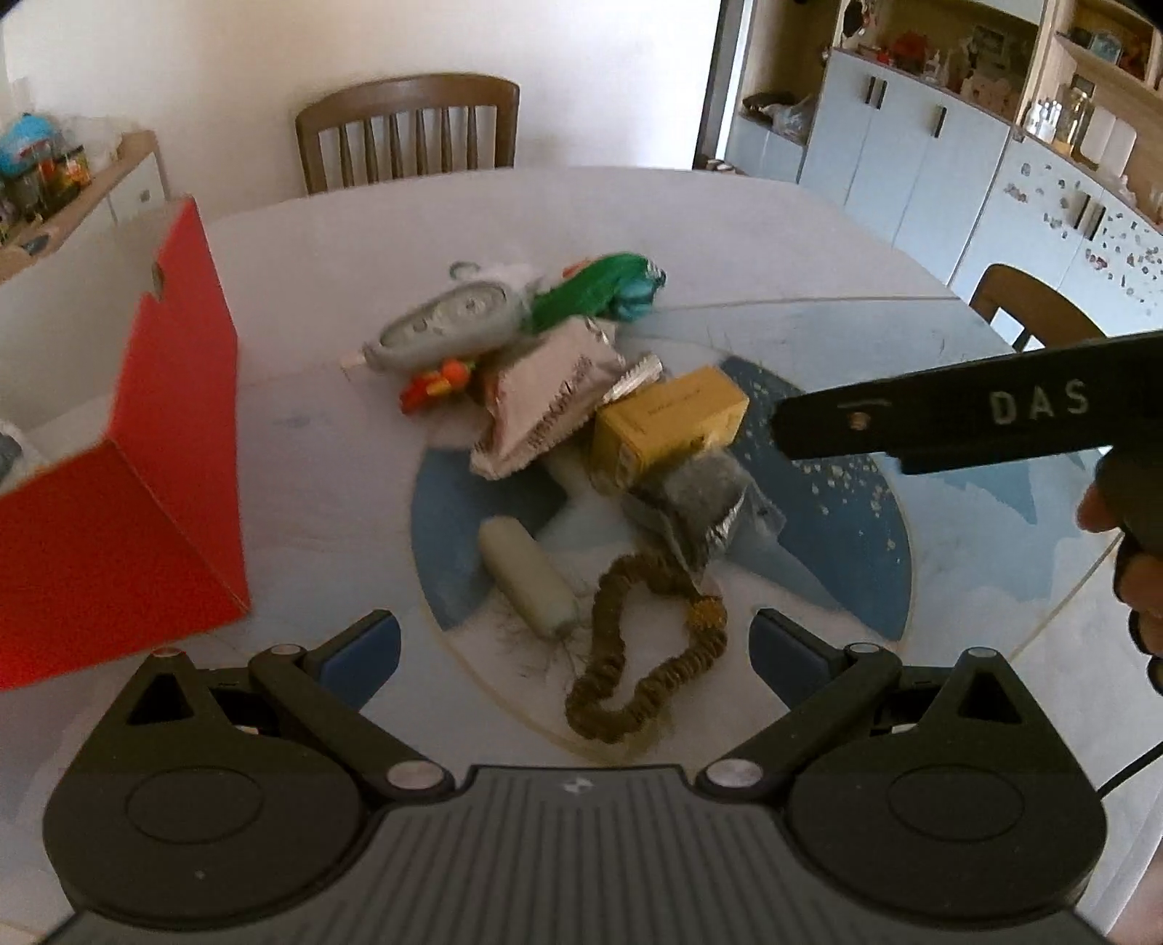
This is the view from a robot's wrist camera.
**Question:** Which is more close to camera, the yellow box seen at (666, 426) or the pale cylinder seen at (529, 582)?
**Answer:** The pale cylinder is in front.

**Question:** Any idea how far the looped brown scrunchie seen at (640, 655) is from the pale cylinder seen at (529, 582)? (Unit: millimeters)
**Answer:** approx 50 mm

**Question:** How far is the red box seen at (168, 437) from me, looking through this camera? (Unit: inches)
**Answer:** It's 5.8 in away.

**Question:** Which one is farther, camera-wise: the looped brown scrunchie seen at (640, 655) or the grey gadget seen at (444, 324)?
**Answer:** The farther one is the grey gadget.

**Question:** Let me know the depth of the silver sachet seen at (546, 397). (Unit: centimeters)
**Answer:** I'd estimate 22.9 cm.

